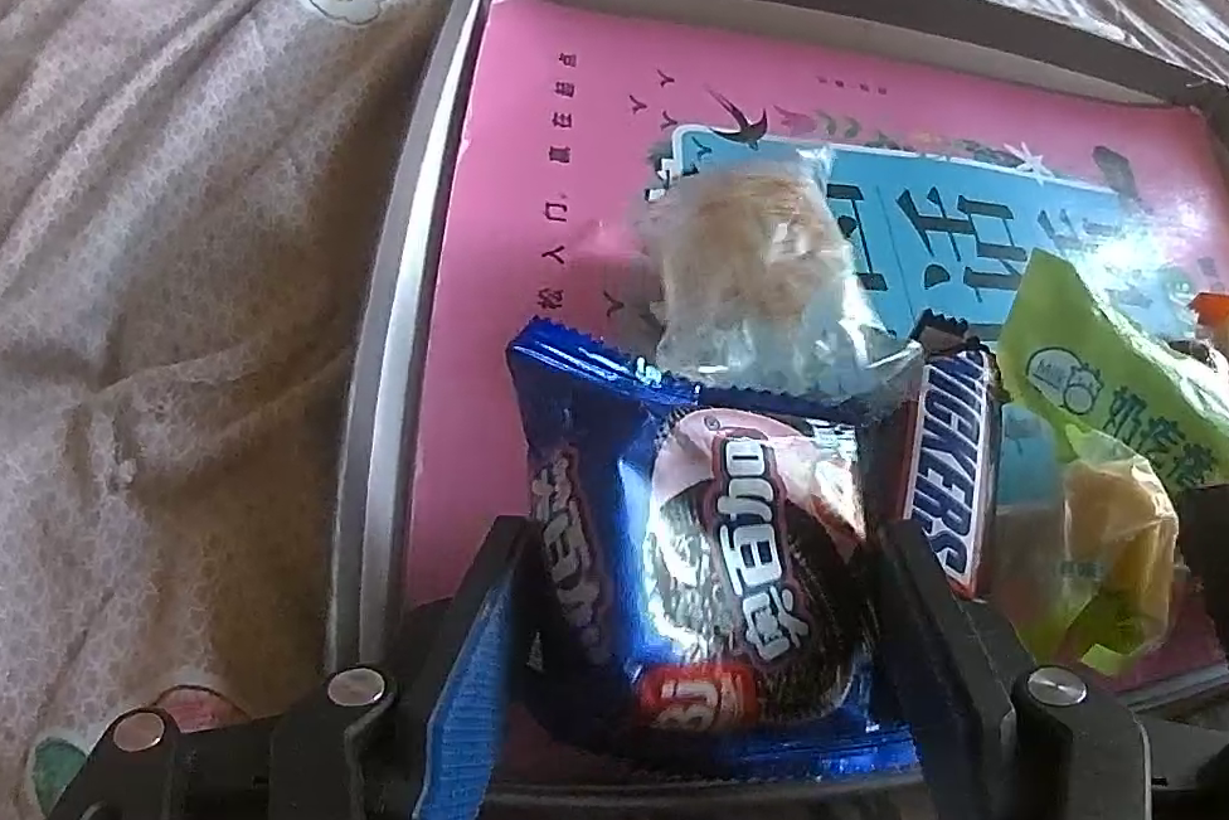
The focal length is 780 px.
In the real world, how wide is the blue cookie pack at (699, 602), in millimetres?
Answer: 46 millimetres
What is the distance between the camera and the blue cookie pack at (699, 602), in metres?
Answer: 0.101 metres
